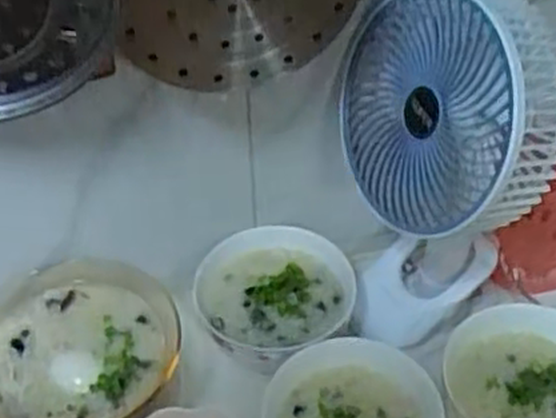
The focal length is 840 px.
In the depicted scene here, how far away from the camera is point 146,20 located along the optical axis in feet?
1.59

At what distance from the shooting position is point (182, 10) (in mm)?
483

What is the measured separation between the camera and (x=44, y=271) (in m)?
0.68

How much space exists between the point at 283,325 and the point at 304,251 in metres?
0.08

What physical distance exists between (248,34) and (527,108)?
169 millimetres

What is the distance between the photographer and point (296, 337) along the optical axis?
65.7 centimetres

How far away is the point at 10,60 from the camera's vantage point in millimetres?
483

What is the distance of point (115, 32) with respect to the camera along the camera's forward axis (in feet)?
1.58

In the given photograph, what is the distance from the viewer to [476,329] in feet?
2.16

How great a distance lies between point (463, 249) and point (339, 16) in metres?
0.25

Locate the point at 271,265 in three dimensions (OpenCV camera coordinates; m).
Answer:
(-0.006, 0.047, 0.712)

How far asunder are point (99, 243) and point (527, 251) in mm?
354

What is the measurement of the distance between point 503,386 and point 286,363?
0.16 metres

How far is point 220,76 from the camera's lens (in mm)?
525

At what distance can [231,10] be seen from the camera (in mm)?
486

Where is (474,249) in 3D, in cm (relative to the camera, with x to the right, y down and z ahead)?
(15.9, 3.3, 68.9)

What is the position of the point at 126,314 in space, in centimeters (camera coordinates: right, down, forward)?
(-12.0, 8.3, 65.8)
